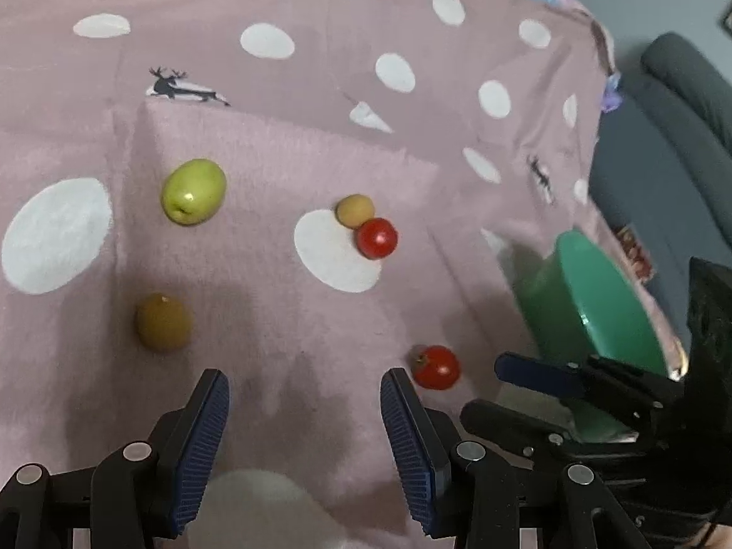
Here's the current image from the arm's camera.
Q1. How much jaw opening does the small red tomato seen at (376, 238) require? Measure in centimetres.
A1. About 3.0 cm

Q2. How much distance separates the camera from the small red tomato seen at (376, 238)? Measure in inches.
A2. About 10.5 in

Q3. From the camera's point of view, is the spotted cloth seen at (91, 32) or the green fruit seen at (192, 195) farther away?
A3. The spotted cloth

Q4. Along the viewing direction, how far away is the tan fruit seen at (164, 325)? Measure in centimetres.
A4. About 16.6 cm

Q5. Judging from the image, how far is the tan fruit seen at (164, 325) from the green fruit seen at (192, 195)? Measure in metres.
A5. About 0.081 m

